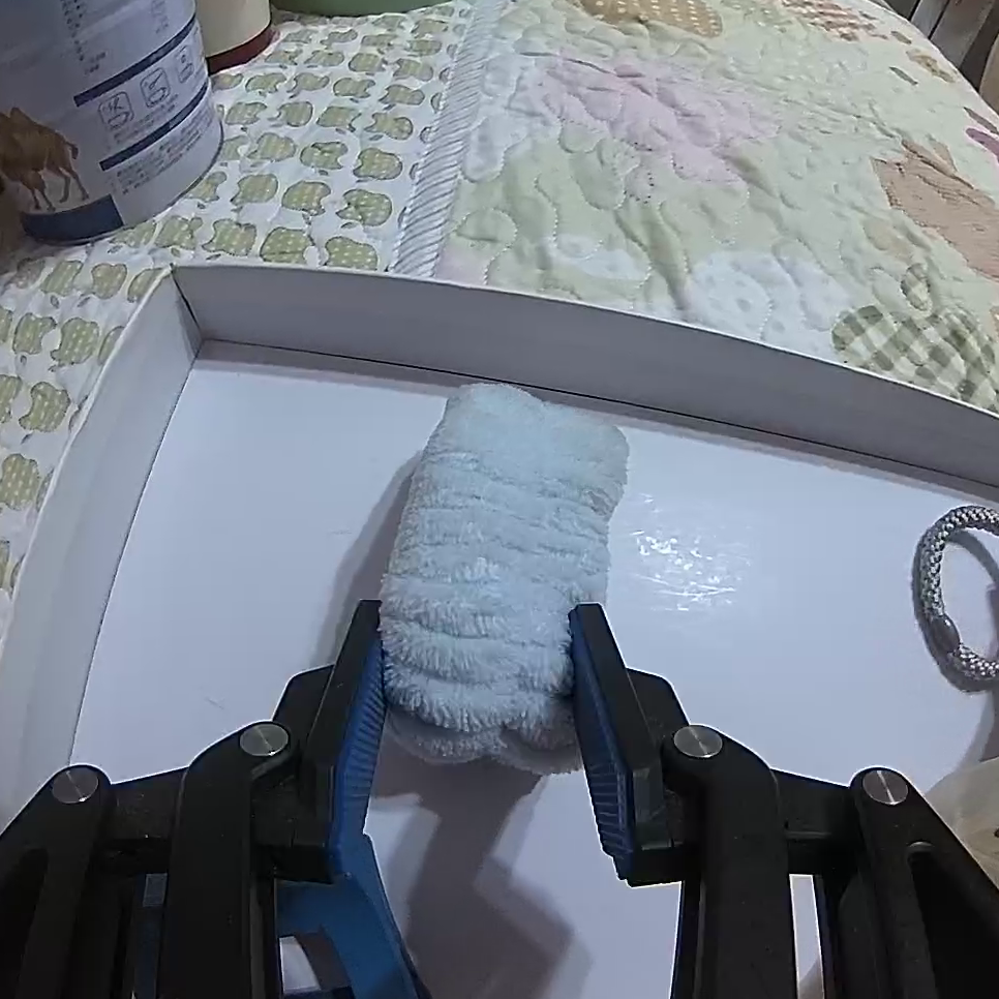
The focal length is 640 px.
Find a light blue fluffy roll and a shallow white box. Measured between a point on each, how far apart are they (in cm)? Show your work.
Light blue fluffy roll: pixel (506, 542), depth ≈ 11.9 cm
Shallow white box: pixel (588, 320), depth ≈ 16.3 cm
Offset across the image ≈ 5.9 cm
Depth offset = 16.3 − 11.9 = 4.4 cm
Total distance = √(offset across the image² + depth offset²) = √(5.9² + 4.4²) = 7.4 cm
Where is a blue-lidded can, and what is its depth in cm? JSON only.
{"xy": [71, 35], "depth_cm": 13.4}
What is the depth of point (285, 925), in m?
0.099
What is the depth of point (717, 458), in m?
0.178
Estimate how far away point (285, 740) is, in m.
0.078
